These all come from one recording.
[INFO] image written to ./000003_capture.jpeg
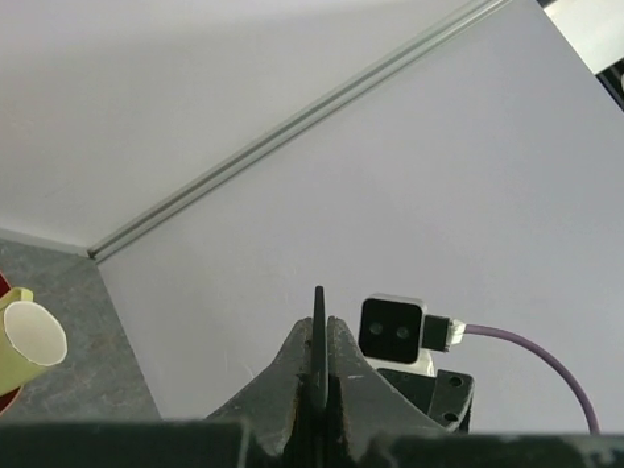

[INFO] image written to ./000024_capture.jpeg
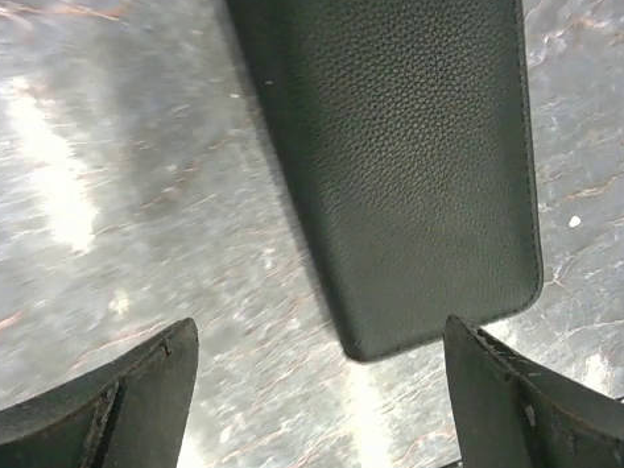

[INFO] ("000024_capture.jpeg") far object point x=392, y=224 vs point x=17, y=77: point x=392, y=224
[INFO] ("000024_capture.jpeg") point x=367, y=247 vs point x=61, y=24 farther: point x=367, y=247
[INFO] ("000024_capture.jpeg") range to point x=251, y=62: 203 mm
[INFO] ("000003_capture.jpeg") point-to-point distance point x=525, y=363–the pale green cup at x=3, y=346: 704 mm
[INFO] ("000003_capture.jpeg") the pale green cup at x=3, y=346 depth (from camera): 533 mm
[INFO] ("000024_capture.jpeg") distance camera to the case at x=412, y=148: 217 mm
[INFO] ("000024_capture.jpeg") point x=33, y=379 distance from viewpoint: 231 mm
